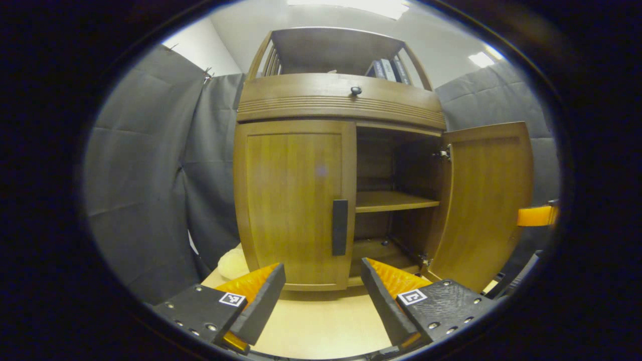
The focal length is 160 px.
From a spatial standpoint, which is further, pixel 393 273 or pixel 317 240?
pixel 317 240

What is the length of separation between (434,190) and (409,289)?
473 millimetres

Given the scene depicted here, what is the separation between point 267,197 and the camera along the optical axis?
0.342 meters

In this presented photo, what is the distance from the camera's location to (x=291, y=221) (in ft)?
1.150

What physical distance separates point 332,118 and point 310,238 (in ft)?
1.064

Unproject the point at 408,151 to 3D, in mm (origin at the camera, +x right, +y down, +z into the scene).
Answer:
(354, -147, 565)

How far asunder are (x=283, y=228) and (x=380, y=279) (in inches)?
11.29

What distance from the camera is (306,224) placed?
0.355m

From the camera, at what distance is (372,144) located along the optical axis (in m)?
0.643

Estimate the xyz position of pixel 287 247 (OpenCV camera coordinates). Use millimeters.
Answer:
(-78, 177, 355)

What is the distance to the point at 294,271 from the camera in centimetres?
36.1

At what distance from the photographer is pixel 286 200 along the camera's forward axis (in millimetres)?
346

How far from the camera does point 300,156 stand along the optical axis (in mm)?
346

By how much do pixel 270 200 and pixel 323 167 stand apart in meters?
0.144

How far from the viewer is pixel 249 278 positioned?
0.325ft

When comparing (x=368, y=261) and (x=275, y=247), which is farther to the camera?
(x=275, y=247)
